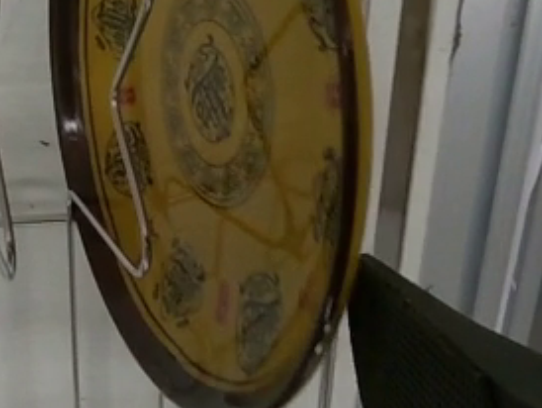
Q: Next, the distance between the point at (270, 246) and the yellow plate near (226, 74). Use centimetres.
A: It comes to 3.7cm.
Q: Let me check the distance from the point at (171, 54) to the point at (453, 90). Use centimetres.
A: I'd say 14.9cm.
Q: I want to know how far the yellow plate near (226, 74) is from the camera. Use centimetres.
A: Somewhere near 16.2cm.
